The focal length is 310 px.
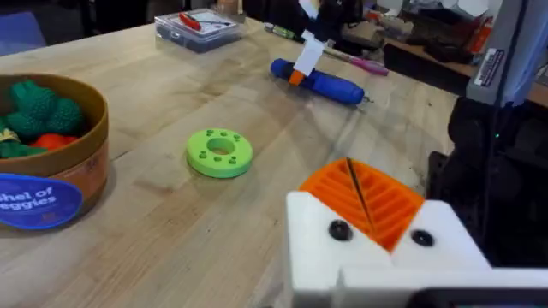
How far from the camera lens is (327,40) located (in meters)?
0.573

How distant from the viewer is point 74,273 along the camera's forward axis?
269 millimetres

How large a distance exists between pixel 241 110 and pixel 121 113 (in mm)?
190

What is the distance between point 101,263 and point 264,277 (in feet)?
0.491

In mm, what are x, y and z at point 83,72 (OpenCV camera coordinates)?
(-321, -145, 532)

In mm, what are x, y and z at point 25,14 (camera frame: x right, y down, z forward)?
(-1055, -610, 1336)

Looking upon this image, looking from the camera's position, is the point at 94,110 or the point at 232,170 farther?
the point at 232,170

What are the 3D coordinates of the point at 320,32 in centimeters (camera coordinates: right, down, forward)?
(8.9, -22.6, 56.7)

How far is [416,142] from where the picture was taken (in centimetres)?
59.5

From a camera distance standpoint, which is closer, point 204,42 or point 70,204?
point 70,204

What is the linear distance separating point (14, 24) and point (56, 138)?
1.433 metres

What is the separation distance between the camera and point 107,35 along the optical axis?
2.192 ft

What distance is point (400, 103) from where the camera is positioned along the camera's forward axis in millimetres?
724

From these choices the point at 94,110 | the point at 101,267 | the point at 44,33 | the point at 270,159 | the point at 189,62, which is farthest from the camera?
the point at 44,33

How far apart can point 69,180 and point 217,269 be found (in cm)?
15.4

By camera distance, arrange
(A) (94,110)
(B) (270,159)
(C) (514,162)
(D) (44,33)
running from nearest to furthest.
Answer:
(A) (94,110) < (C) (514,162) < (B) (270,159) < (D) (44,33)

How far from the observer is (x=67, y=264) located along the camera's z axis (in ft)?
0.897

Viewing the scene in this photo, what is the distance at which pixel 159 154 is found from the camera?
41.1 centimetres

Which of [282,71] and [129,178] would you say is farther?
[282,71]

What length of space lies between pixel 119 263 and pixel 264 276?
0.442 feet

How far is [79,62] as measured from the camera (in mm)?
551

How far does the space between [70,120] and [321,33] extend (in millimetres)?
431

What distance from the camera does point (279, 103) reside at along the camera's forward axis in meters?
0.599
